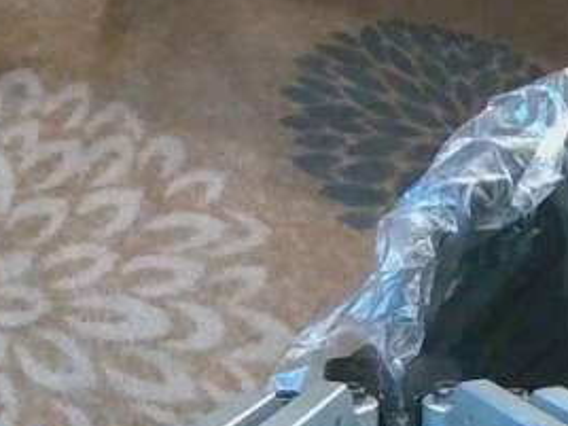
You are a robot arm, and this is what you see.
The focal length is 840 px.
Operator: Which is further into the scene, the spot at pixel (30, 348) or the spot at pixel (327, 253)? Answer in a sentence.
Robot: Out of the spot at pixel (30, 348) and the spot at pixel (327, 253), the one further from the camera is the spot at pixel (327, 253).
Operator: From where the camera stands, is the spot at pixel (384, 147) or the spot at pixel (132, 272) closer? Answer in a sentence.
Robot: Depth-wise, of the spot at pixel (384, 147) and the spot at pixel (132, 272), the nearer is the spot at pixel (132, 272).
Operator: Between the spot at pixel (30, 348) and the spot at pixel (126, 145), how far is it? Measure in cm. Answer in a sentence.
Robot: The estimated distance from the spot at pixel (30, 348) to the spot at pixel (126, 145) is 19.8 cm.
